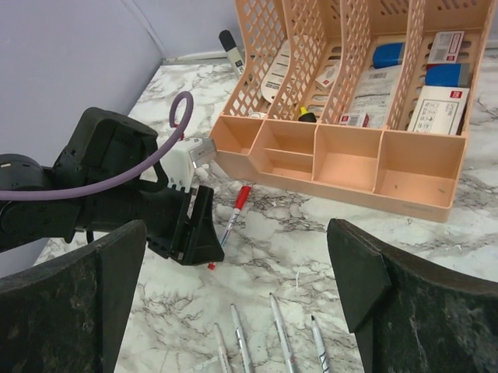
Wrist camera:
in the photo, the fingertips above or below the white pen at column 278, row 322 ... above
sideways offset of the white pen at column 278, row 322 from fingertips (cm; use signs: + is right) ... +4.2
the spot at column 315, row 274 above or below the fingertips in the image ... below
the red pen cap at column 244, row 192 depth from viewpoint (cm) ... 48.7
